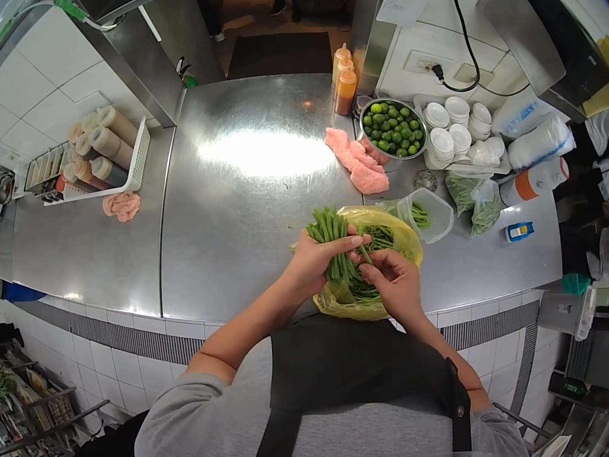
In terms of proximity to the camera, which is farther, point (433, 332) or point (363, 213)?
point (363, 213)

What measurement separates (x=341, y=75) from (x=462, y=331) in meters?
1.911

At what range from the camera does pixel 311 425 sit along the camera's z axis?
173 millimetres

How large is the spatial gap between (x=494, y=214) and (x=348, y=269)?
507 mm

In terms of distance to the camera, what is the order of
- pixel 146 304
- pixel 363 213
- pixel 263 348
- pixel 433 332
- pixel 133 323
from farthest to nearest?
pixel 133 323, pixel 146 304, pixel 363 213, pixel 433 332, pixel 263 348

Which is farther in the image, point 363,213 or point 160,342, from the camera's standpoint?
point 160,342

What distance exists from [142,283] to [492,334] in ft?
7.740

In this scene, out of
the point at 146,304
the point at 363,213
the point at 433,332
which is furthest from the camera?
the point at 146,304

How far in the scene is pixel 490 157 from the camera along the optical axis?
0.554 m

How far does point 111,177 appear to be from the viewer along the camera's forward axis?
0.524 meters

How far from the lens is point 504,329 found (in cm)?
146.1

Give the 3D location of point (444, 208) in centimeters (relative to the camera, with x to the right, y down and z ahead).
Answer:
(28.1, -4.0, 44.2)

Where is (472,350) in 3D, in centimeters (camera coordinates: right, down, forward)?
(128.6, 92.7, 140.6)

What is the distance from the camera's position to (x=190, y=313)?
58.3 centimetres

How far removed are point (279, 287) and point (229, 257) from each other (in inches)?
11.17

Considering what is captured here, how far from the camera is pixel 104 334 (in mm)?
1431

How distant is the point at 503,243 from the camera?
1.967 feet

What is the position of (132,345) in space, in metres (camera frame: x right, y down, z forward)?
(-1.347, 0.915, 1.445)

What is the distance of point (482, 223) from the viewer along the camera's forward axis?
0.554 meters

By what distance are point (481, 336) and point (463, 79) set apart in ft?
6.430

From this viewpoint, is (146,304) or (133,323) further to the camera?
(133,323)

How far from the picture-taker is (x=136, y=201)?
2.017 feet

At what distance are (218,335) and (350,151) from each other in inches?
20.04
